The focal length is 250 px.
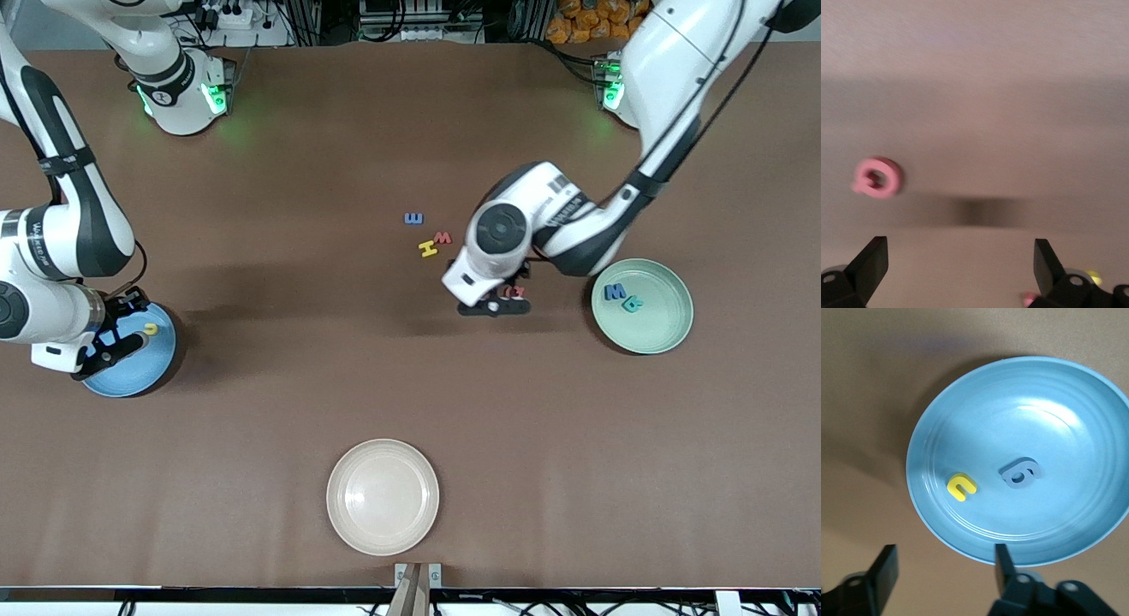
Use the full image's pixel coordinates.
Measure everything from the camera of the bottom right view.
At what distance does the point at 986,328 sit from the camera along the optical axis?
187mm

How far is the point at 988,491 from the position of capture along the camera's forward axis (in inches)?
9.40

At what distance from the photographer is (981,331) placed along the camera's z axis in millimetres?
189

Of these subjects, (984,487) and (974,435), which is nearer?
(974,435)

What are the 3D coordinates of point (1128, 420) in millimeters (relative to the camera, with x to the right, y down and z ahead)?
(116, -32, 193)

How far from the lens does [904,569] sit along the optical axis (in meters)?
0.296

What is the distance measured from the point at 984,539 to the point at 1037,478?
8.4 centimetres

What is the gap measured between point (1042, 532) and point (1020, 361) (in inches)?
6.49

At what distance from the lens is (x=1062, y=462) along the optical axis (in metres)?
0.225

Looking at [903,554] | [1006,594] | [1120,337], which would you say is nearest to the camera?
[1006,594]

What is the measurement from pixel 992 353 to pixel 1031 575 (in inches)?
6.25

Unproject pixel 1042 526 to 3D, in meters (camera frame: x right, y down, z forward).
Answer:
(0.067, 0.065, 0.251)

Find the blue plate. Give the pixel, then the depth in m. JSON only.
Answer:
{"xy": [1089, 520], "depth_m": 0.239}

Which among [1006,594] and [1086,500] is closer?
[1006,594]

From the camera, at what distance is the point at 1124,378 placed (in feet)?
0.659

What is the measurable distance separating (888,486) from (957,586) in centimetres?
15.8

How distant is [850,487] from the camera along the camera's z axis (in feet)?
0.818

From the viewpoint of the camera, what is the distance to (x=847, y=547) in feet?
0.934
